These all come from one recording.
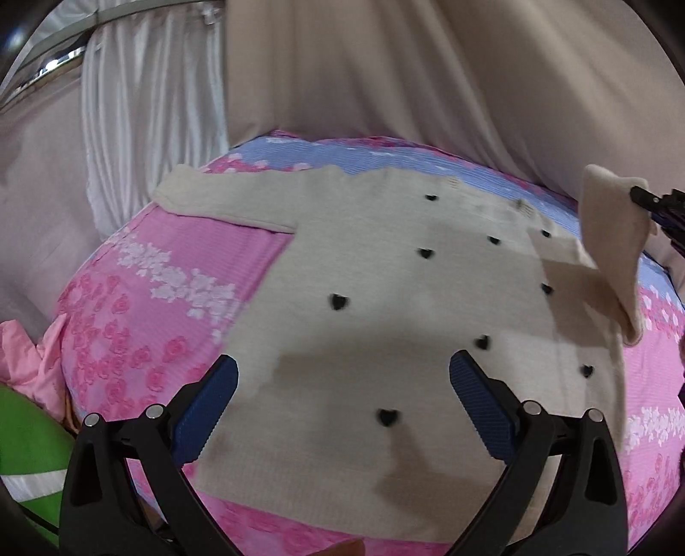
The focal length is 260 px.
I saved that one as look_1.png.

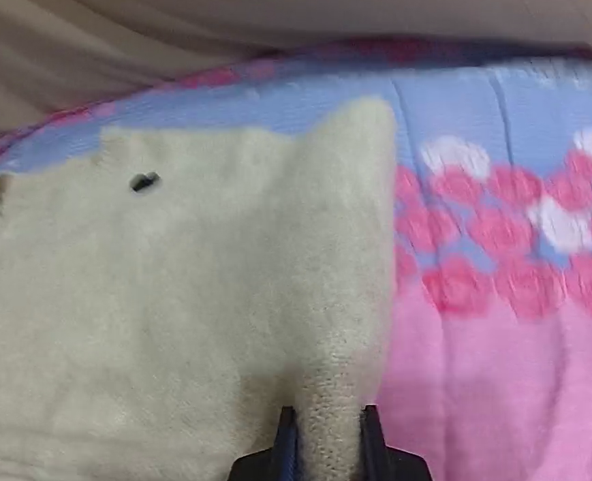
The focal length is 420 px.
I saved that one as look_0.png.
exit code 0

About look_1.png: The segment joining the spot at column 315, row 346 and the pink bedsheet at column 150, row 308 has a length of 231 mm.
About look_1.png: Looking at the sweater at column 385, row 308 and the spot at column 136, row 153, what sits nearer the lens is the sweater at column 385, row 308.
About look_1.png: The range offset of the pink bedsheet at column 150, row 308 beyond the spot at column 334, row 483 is 114 mm.
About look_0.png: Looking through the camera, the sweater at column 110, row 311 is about 181 mm away.
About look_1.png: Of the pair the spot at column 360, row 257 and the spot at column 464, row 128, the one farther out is the spot at column 464, row 128.
